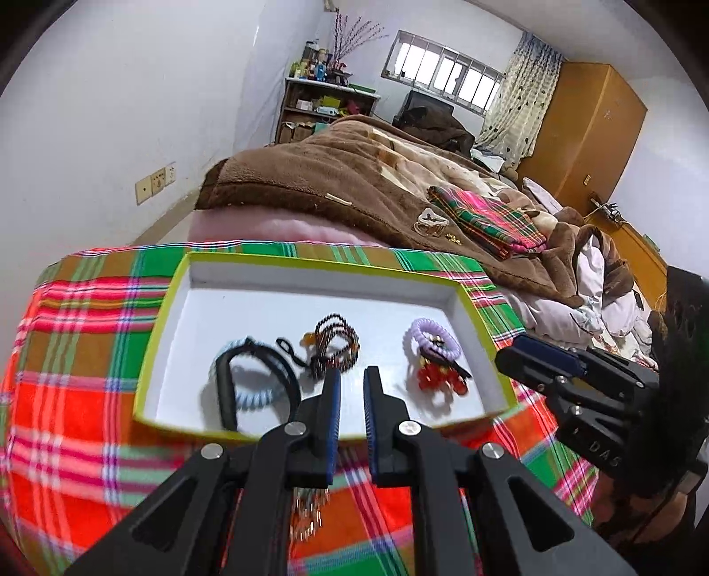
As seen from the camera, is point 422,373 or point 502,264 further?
point 502,264

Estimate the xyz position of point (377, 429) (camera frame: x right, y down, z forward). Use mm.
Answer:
(9, 39, 79)

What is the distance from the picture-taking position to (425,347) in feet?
0.719

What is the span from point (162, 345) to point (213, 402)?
2.17 inches

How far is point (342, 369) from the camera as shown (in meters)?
0.204

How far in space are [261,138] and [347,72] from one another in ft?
3.332

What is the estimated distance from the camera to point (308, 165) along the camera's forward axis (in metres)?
0.412

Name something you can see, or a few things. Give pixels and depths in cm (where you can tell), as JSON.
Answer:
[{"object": "white tray", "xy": [309, 276], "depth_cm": 24.7}, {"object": "purple coil tie", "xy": [432, 341]}, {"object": "dark beaded bracelet", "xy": [335, 346]}, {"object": "black band", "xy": [248, 385]}, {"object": "plaid cloth", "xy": [79, 336]}]

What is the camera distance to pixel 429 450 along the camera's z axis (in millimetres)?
68

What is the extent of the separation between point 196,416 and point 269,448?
118 mm

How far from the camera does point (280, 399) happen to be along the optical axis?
17.5cm

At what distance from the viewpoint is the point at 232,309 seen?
0.218 metres

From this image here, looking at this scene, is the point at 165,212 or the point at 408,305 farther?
the point at 165,212

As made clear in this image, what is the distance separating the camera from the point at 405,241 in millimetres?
407

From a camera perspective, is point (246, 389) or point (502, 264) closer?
point (246, 389)

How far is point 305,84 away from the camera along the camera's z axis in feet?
5.311

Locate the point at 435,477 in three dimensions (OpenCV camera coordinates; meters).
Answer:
(0.022, 0.044, 0.057)

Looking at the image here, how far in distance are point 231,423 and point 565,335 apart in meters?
0.682
